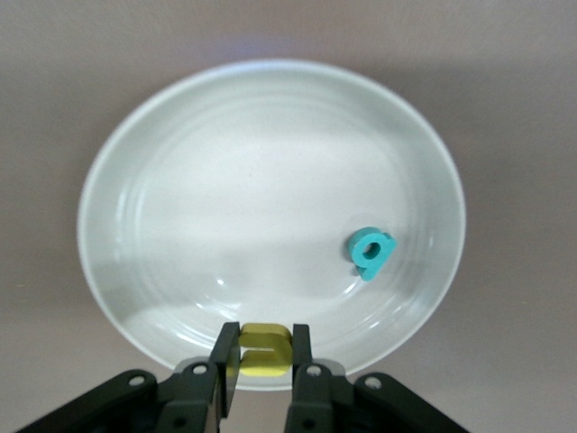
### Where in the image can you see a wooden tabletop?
I can't see the wooden tabletop here.

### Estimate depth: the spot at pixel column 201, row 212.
It's 0.189m away.

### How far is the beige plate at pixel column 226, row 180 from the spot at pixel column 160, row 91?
About 0.053m, straight-line.

